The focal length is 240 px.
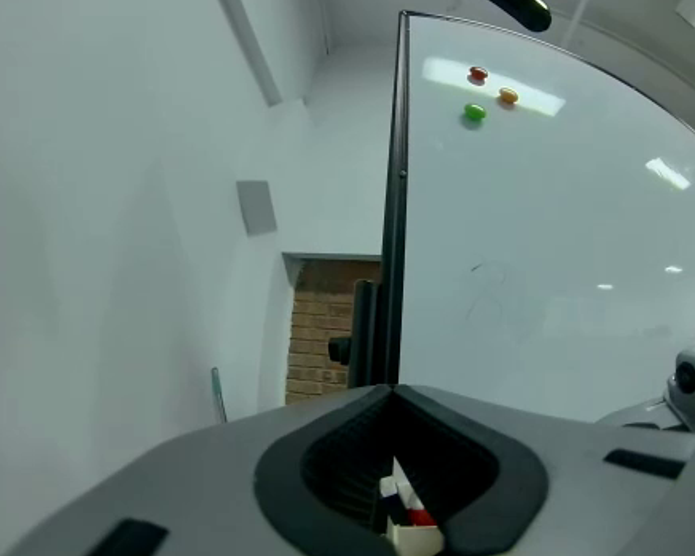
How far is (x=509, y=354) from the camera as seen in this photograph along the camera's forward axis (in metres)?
0.167

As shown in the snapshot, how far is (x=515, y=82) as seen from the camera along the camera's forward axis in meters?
0.239

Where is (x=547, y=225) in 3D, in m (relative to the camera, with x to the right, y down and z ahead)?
(0.198, -0.053, 0.187)

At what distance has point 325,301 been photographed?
38.30 inches

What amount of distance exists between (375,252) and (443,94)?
65.9cm

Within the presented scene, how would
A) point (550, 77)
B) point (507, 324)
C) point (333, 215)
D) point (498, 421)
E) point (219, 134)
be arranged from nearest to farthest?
point (498, 421)
point (507, 324)
point (550, 77)
point (219, 134)
point (333, 215)

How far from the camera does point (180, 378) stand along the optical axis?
24.55 inches

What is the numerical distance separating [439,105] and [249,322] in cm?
84.5

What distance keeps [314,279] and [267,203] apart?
1.157 ft

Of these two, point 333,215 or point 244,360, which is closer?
point 244,360

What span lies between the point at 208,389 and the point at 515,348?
88.0 cm

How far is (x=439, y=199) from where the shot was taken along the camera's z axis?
205mm

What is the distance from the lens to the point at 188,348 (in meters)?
0.665

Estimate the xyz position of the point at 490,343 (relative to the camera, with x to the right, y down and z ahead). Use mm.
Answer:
(115, 55, 171)

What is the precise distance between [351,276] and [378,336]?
805 millimetres

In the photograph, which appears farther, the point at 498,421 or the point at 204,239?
the point at 204,239

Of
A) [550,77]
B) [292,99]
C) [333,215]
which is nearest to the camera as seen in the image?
[550,77]

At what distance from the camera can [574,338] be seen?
159 mm

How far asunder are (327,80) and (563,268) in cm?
158.0

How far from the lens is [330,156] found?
1.029 metres

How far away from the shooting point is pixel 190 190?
25.36 inches

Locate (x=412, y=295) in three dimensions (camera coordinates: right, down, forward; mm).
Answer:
(51, 14, 188)

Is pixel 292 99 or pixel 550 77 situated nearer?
pixel 550 77
